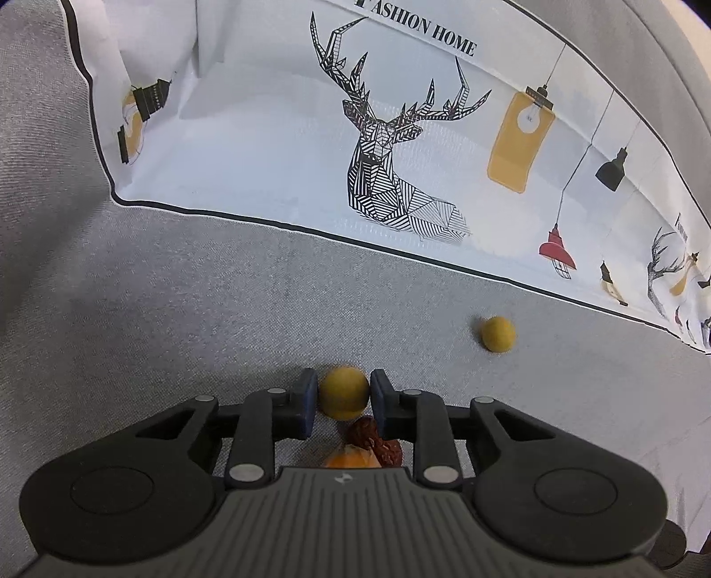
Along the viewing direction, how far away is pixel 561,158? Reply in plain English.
The range from the camera to pixel 561,158 is 12.4 inches.
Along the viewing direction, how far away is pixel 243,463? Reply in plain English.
The range from the camera to pixel 243,463 is 2.5 inches.
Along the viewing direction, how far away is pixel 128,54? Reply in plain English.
The range from the camera to pixel 128,54 is 4.9 inches.
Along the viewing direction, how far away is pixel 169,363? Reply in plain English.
The range from the camera to pixel 169,363 is 6.0 inches.
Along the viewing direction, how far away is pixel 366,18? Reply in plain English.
The range from the camera to pixel 366,18 is 8.3 inches.
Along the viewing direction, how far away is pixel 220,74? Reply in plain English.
The range from the camera to pixel 220,74 is 8.5 inches.
